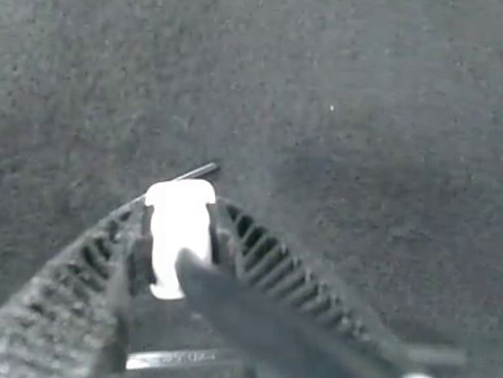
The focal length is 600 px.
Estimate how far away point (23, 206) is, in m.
0.185
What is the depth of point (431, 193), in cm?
17.8
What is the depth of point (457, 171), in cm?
17.8
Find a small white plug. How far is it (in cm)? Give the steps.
Location: (180, 231)
Endpoints: (152, 239), (210, 239)
Span in the image = 210 - 152 = 58 px
Actual span ≈ 1.2 cm
Depth = focal length * actual span / span in the image = 600 * 1.2 / 58 = 12.4 cm
